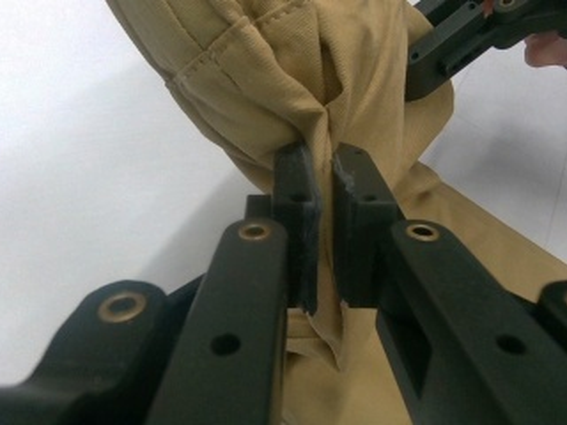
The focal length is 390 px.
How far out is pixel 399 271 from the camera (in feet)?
0.236

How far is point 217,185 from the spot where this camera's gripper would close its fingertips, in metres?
0.114

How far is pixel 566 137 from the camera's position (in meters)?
0.288

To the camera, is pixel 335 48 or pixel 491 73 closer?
pixel 335 48

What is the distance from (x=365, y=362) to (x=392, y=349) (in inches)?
3.81

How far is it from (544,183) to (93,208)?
280 millimetres

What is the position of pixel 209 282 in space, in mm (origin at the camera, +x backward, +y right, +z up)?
(-65, -12, -12)

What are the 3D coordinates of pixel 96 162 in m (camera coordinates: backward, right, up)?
(-0.208, -0.100, 0.027)

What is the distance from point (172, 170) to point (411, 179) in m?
0.137

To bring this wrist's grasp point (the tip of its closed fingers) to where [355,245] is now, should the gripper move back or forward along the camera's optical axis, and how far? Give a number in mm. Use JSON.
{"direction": "back", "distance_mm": 22}

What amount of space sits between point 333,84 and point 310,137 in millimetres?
17

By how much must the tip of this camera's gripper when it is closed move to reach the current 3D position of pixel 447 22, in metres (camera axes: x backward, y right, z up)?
(-0.044, 0.059, 0.072)

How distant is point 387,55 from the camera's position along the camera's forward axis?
11.6 cm

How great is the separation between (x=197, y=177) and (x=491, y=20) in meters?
0.155

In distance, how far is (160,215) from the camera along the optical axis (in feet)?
0.646

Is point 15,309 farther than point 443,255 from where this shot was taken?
Yes

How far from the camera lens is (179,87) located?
109mm

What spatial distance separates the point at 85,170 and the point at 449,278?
0.640 feet

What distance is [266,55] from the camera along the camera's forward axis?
95mm

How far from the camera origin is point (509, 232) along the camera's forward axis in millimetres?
221

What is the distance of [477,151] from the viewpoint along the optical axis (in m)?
0.259

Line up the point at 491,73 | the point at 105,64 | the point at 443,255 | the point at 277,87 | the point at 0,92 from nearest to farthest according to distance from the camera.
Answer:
the point at 443,255 < the point at 277,87 < the point at 0,92 < the point at 105,64 < the point at 491,73

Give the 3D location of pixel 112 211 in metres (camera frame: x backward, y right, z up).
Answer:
(-0.193, -0.085, 0.000)

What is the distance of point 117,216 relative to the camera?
0.631ft

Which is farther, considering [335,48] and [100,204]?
[100,204]

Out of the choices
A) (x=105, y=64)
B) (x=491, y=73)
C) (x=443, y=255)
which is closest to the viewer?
(x=443, y=255)

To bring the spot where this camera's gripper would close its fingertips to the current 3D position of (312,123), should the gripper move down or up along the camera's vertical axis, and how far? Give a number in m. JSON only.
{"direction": "up", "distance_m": 0.020}
